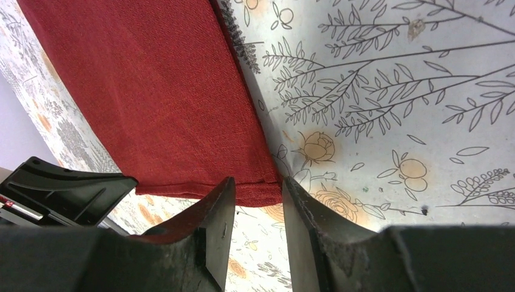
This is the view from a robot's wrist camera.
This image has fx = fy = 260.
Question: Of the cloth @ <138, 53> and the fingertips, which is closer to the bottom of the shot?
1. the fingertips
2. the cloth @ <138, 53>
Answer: 1.

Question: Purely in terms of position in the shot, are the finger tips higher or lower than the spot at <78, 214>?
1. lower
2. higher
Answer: 2.

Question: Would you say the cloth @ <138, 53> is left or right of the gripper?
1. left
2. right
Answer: 1.

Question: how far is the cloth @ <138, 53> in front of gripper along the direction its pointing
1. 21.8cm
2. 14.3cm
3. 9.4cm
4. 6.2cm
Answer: 3.

